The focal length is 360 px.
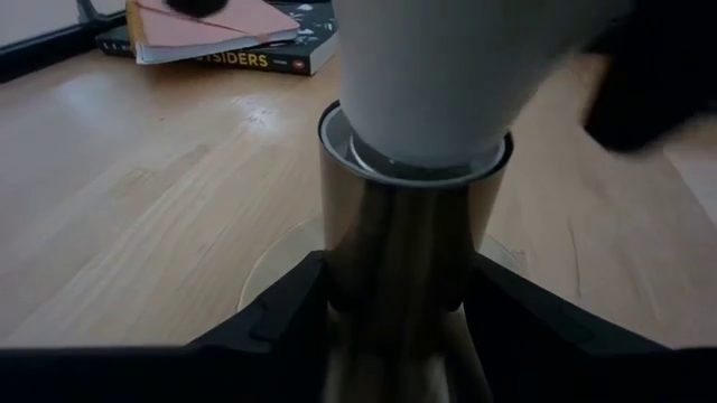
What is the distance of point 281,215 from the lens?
17.1 centimetres

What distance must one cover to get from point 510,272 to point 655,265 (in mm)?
100

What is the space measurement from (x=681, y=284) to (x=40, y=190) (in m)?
0.296

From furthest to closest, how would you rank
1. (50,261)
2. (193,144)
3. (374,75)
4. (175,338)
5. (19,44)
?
(19,44) > (193,144) > (50,261) > (175,338) > (374,75)

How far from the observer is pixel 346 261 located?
88 millimetres

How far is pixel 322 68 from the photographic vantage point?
308 millimetres

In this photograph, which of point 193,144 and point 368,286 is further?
point 193,144

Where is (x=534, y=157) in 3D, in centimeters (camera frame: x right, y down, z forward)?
(9.9, -2.7, 20.6)

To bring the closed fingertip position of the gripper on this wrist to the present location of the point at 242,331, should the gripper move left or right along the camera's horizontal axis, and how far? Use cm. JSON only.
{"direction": "left", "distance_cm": 3.0}

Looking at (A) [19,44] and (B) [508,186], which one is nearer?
(B) [508,186]

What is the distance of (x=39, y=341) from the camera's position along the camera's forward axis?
0.403ft

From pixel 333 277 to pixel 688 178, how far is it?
20.5 cm

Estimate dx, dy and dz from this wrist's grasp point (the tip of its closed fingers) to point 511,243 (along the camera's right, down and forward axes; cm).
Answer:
(5.4, -0.2, 4.6)

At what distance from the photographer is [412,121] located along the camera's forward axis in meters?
0.064

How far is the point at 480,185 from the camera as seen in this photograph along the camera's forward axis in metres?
0.071

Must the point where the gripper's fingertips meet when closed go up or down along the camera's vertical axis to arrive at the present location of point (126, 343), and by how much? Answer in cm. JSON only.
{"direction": "down", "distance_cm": 2.8}

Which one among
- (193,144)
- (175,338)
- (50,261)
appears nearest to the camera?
(175,338)

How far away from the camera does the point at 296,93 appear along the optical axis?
27.3 centimetres

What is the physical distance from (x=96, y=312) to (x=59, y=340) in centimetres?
1.3

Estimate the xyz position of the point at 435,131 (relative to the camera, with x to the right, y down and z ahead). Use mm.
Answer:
(13, -13, 64)

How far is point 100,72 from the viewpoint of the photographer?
307mm

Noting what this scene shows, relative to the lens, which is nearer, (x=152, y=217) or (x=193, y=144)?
(x=152, y=217)

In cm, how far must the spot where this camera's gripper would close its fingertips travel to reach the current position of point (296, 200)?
8.3

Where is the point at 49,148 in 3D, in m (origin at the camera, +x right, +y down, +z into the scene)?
(-0.189, -0.034, 0.217)

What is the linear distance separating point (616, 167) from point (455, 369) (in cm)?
16.0

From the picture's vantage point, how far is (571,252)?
15.1cm
